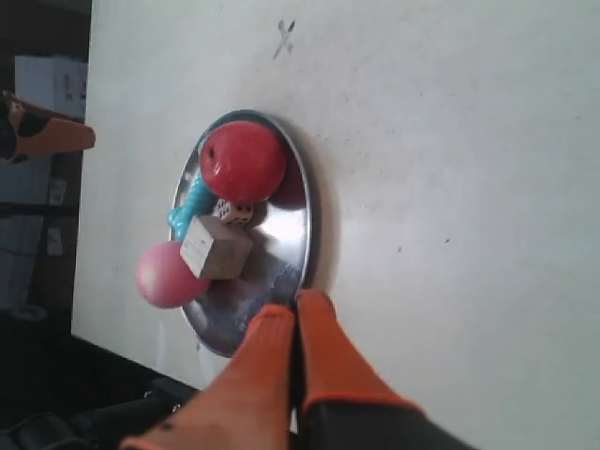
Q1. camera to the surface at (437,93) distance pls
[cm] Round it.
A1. around 34 cm

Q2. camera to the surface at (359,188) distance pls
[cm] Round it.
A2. around 38 cm

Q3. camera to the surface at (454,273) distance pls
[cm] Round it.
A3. around 31 cm

